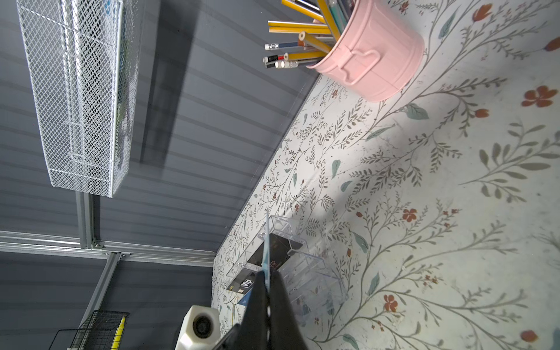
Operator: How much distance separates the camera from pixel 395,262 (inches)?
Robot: 8.4 inches.
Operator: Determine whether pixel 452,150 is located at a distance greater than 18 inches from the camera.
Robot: No.
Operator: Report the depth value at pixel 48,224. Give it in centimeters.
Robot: 63.9 centimeters.
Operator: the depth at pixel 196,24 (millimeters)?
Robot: 383 millimeters.
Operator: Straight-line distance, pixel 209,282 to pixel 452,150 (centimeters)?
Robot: 92.0 centimeters.
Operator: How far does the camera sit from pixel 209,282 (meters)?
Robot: 0.848 meters.
